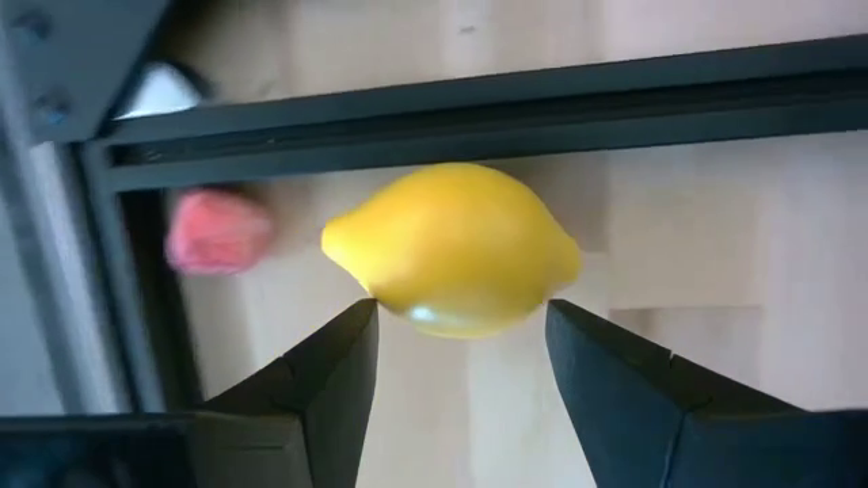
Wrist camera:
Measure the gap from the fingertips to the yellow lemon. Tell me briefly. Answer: 0.022 meters.
